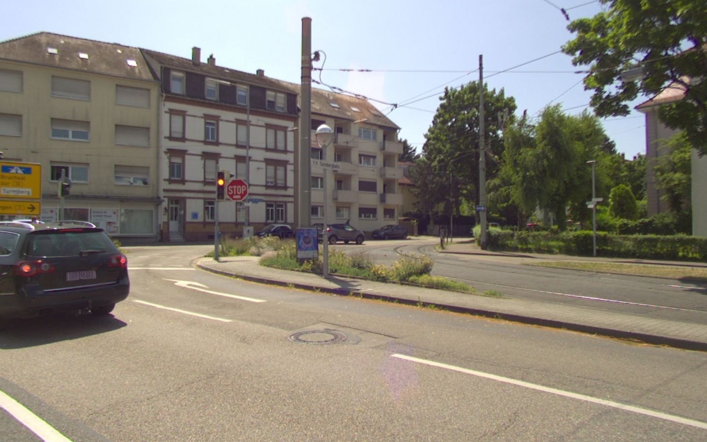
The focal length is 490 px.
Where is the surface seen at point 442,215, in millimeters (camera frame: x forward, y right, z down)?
(73442, 13018, -844)

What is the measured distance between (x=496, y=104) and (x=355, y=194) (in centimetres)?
1612

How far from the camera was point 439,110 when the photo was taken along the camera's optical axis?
4481 cm

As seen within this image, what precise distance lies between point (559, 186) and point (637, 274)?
66.6 feet

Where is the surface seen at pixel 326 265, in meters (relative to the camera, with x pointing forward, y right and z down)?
(13.92, -0.78, 1.22)

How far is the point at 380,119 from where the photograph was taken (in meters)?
56.2

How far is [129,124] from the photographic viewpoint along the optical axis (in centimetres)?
3627

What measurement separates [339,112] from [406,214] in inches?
777

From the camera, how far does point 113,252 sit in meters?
7.00

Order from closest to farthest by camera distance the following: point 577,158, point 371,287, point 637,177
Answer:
point 371,287
point 577,158
point 637,177

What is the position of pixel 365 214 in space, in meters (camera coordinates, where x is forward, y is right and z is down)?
(52.30, 1.16, -0.68)

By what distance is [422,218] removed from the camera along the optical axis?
65806mm

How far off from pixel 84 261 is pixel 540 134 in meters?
33.8

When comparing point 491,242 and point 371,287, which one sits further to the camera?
point 491,242

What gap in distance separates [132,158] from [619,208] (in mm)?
41370

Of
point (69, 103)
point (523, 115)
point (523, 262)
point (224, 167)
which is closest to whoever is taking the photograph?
point (523, 262)

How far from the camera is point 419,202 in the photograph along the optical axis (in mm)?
70446

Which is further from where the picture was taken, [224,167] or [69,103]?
[224,167]

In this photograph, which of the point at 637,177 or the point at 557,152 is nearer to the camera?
the point at 557,152

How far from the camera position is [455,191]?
5925 cm

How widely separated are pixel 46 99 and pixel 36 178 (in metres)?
21.5

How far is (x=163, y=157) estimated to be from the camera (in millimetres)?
37680

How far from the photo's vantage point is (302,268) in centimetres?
1376
